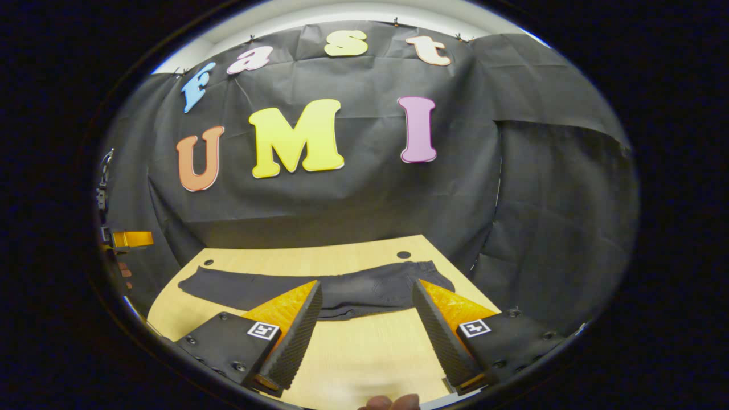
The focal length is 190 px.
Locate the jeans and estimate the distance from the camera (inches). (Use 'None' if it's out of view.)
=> [353, 287], 18.2 inches
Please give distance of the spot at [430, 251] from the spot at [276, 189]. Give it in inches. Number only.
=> 25.5
